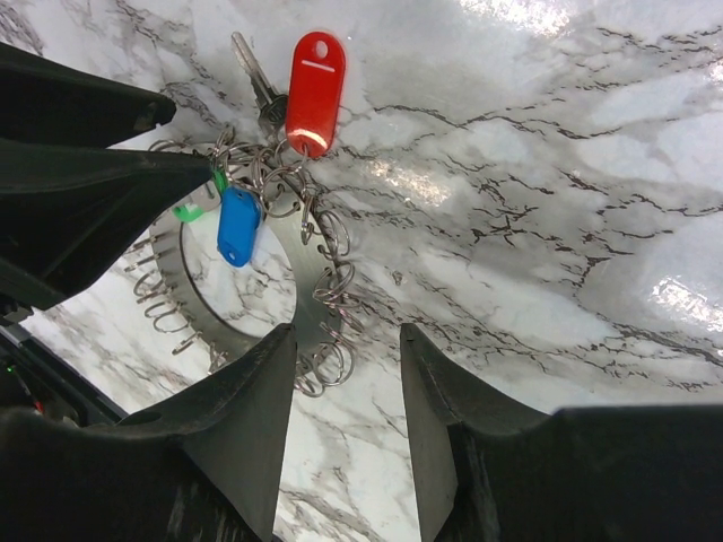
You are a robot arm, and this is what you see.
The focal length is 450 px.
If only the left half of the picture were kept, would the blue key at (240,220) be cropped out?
No.
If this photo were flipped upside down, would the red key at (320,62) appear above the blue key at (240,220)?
No.
